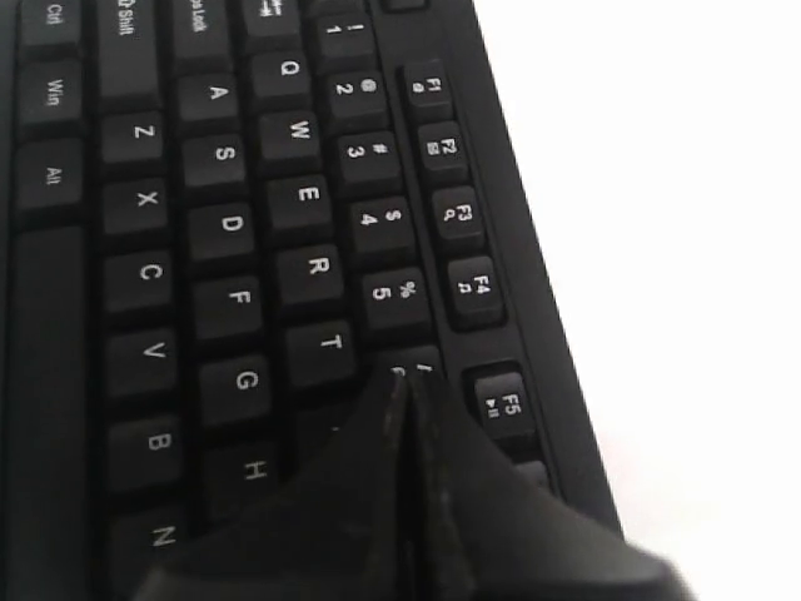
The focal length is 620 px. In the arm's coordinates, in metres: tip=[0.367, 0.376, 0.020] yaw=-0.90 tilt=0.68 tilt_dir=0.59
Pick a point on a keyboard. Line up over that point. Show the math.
Keyboard: pixel (263, 199)
Where the gripper would land: (401, 451)
Offset right in the image ~ -0.035 m
Offset up in the image ~ 0.059 m
Image right, in the arm's axes = (cos(yaw), sin(yaw)) = (cos(-0.90), sin(-0.90)) = (0.622, -0.783)
Image up, in the arm's axes = (-sin(yaw), cos(yaw)) = (0.783, 0.622)
Move = offset right * image right + offset up * image up = -0.035 * (0.622, -0.783) + 0.059 * (0.783, 0.622) = (0.024, 0.064) m
Target = tip + move = (0.367, 0.376) + (0.024, 0.064) = (0.391, 0.440) m
Distance to move = sqrt(0.024**2 + 0.064**2) = 0.068 m
Lined up before the move (within 0.02 m)? 0.068 >= 0.02, so no
